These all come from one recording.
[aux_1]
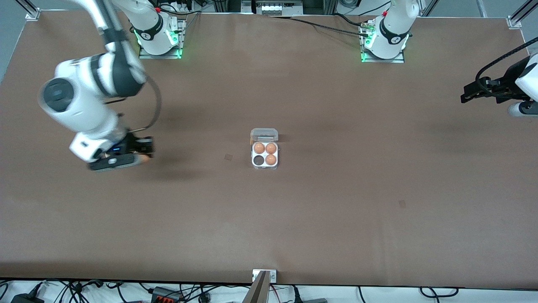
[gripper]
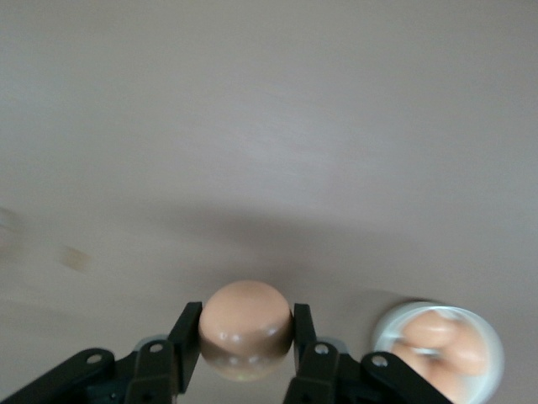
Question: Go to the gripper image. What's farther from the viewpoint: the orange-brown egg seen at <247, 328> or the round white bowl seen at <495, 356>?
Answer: The round white bowl.

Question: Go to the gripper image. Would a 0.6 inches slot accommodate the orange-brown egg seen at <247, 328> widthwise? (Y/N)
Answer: N.

